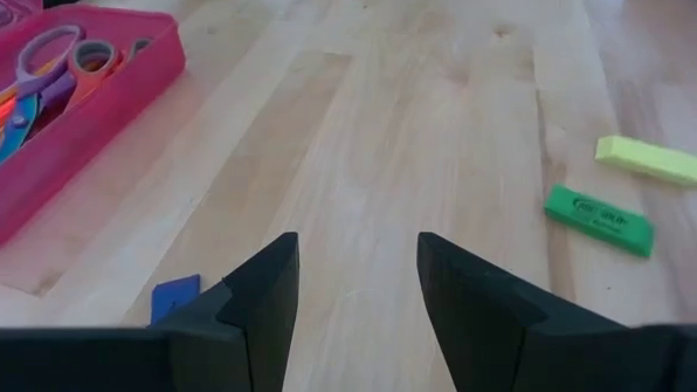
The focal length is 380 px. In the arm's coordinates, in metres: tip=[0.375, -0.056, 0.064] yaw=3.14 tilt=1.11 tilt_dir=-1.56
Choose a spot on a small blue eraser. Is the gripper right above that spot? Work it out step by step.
Small blue eraser: at (178, 291)
Spot straight below the gripper: (355, 344)
Gap right in the picture ≈ -0.081 m
Gap up in the picture ≈ 0.025 m
Picture right, in the arm's axes = (cos(yaw), sin(yaw)) = (cos(3.14), sin(3.14)) = (-1.000, 0.002)
Picture up, in the arm's axes = (-sin(yaw), cos(yaw)) = (-0.002, -1.000)
Move = gap right × picture right + gap up × picture up = -0.081 × (-1.000, 0.002) + 0.025 × (-0.002, -1.000) = (0.081, -0.025) m
New position = tip + move = (0.375, -0.056) + (0.081, -0.025) = (0.456, -0.081) m
Length of the move = √(0.081² + (-0.025)²) = 0.085 m
Lined up (within 0.02 m)? 0.085 ≥ 0.02, so no
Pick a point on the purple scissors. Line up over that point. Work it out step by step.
Purple scissors: at (43, 88)
Spot straight below the gripper: (355, 344)
Gap right in the picture ≈ -0.224 m
Gap up in the picture ≈ 0.187 m
Picture right, in the arm's axes = (cos(yaw), sin(yaw)) = (cos(3.14), sin(3.14)) = (-1.000, 0.002)
Picture up, in the arm's axes = (-sin(yaw), cos(yaw)) = (-0.002, -1.000)
Move = gap right × picture right + gap up × picture up = -0.224 × (-1.000, 0.002) + 0.187 × (-0.002, -1.000) = (0.224, -0.187) m
New position = tip + move = (0.375, -0.056) + (0.224, -0.187) = (0.599, -0.243) m
Length of the move = √(0.224² + (-0.187)²) = 0.292 m
Lined up already (within 0.02 m)? 0.292 ≥ 0.02, so no
